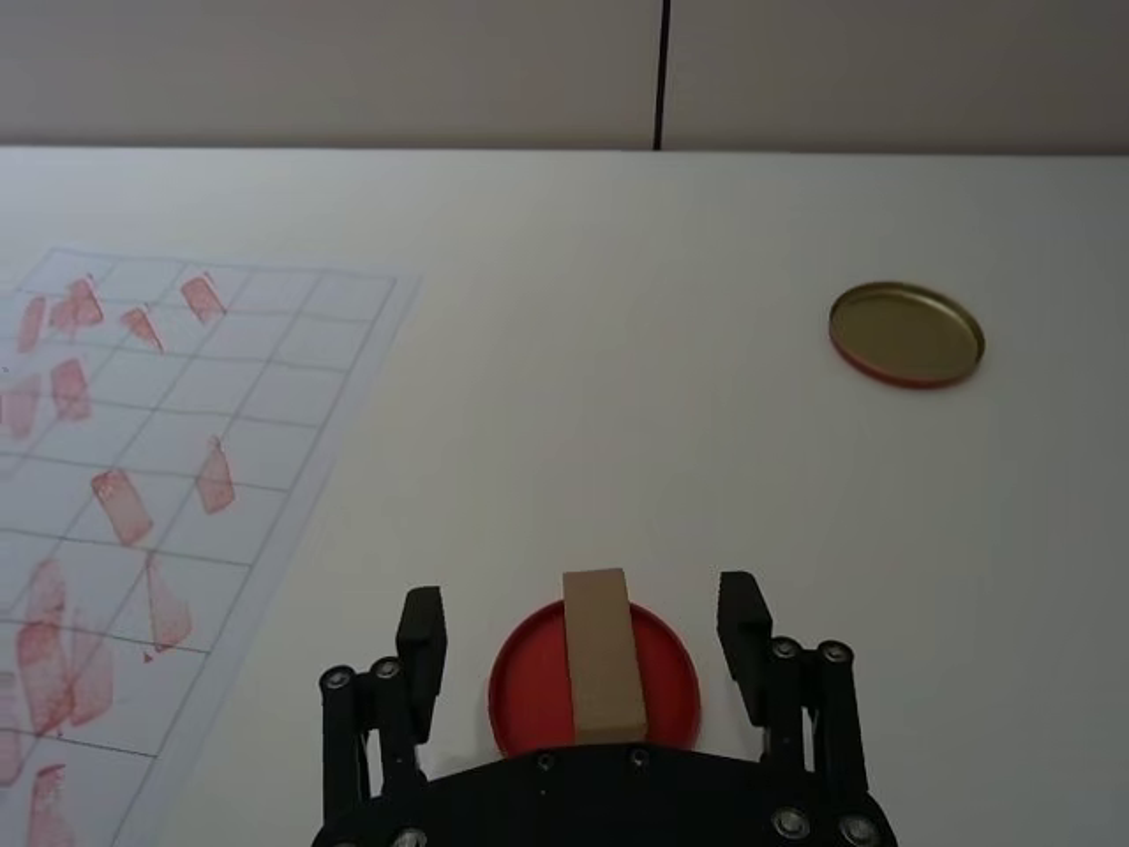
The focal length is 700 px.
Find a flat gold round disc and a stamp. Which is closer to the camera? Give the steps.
Flat gold round disc: at (907, 330), depth ≈ 31.8 cm
Stamp: at (602, 655), depth ≈ 19.1 cm
Compare the depths: 19.1 < 31.8
Closer to the camera: stamp
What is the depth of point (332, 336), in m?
0.33
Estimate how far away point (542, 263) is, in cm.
35.6
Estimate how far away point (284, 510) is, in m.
0.27
